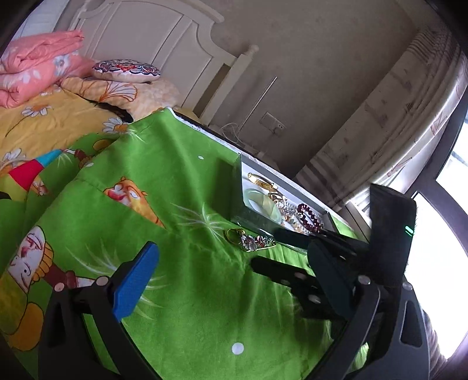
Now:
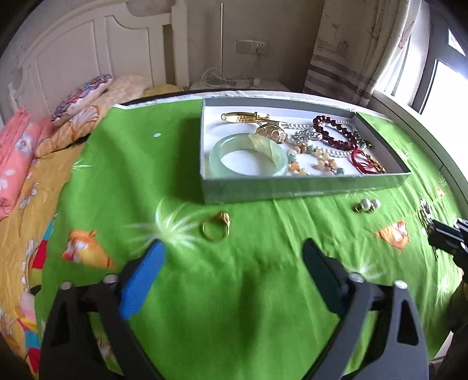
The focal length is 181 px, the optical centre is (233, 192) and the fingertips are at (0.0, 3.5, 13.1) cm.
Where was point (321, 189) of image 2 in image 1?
[293, 245]
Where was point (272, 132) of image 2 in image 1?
[274, 200]
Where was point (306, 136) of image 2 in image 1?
[292, 213]
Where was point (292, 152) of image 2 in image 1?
[282, 218]
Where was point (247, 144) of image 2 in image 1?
[259, 199]
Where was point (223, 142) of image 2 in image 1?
[249, 191]
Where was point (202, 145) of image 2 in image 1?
[243, 187]
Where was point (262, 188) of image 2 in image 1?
[266, 228]
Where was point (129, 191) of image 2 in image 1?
[181, 184]
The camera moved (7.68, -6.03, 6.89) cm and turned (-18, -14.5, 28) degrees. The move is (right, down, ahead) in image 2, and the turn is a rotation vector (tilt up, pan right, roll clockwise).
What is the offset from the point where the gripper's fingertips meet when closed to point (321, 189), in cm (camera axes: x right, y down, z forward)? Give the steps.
In image 1: (293, 245)
Lens distortion: small
Corrected for the turn = (293, 245) rotated by (18, 14.5, -28) degrees = (353, 142)
Parallax in y = 142 − 189 = -47 px
Pixels from centre = 142 − 192 = -50 px
Depth = (focal length × move down − pixels from centre × move ahead) / parallax = (181 × (-6.03) − (-50) × 6.89) / (-47) = (-1091.43 − (-344.5)) / (-47) = -746.93 / (-47) = 15.9 cm
Right of the camera ≈ 8.4 cm
Down from the camera ≈ -0.3 cm
From the fingertips = (right, down, depth) − fingertips = (8.4, -0.3, 15.9) − (0.0, 3.5, 13.1) = (8.4, -3.8, 2.8) cm
Would the fingertips close on that exact spot? no
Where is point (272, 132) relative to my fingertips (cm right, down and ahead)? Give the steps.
In image 1: (274, 200)
Lens distortion: small
Corrected for the turn = (274, 200) rotated by (18, 14.5, -28) degrees = (312, 106)
Parallax in x = 312 − 272 = 40 px
Pixels from centre = 312 − 233 = 79 px
Depth = (focal length × move right − pixels from centre × move ahead) / parallax = (181 × 7.68 − 79 × 6.89) / 40 = (1390.08 − 544.31) / 40 = 845.77 / 40 = 21.1 cm
Right of the camera ≈ 4.9 cm
Down from the camera ≈ -7.5 cm
From the fingertips = (right, down, depth) − fingertips = (4.9, -7.5, 21.1) − (0.0, 3.5, 13.1) = (4.9, -11.0, 8.0) cm
Would the fingertips close on that exact spot? no
